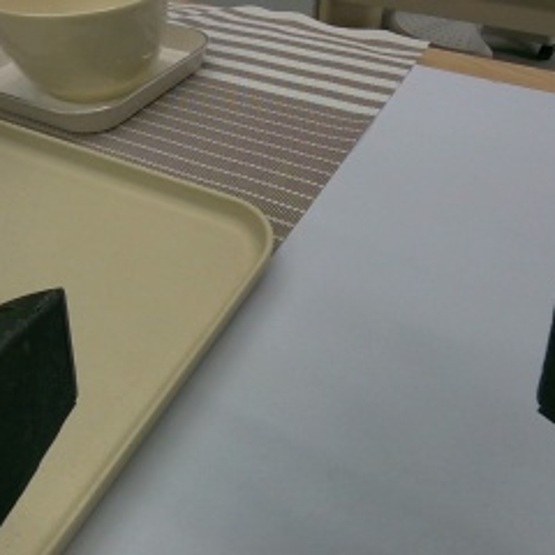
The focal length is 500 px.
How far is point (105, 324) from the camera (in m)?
0.208
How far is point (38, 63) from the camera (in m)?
0.307
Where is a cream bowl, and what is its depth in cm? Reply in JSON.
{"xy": [79, 42], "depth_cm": 29.2}
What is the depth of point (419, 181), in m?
0.284
